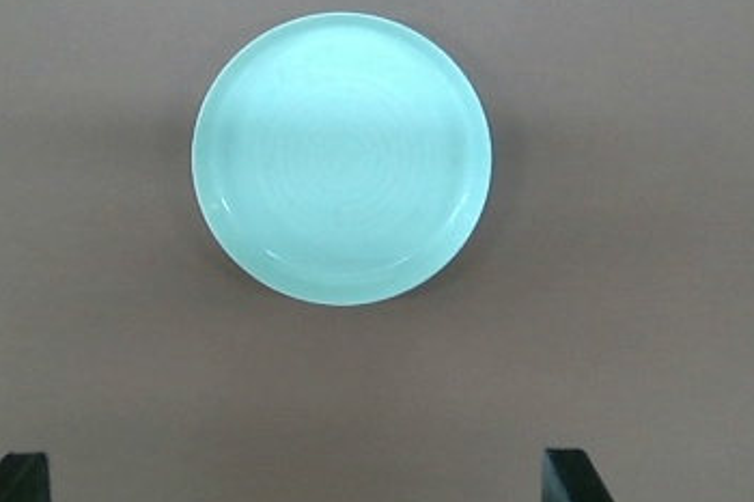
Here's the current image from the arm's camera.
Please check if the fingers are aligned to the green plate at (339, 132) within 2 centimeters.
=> Nope.
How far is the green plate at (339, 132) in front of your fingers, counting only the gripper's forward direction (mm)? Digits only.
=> 365
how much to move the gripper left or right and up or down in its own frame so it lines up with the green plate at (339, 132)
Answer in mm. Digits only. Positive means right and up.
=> 3, 44
